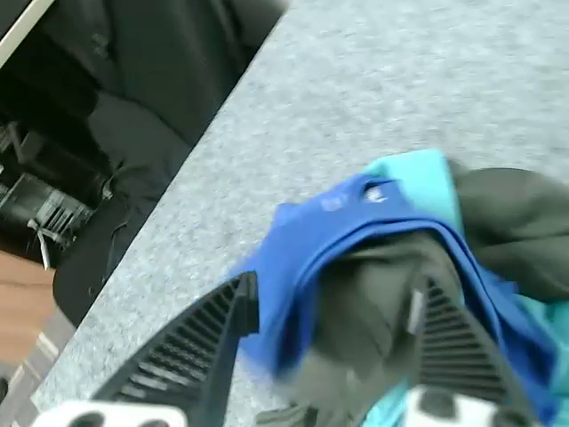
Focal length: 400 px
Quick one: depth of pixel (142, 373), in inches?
The camera is 3.4 in from pixel (142, 373).
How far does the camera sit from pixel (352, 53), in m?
0.352 m.
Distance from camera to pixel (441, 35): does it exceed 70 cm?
No.
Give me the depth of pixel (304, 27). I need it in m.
I'd say 0.374 m.
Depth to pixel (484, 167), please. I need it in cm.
Pixel (484, 167) sits about 29.8 cm away.
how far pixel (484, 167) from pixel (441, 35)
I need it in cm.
That's roughly 11.9 cm.
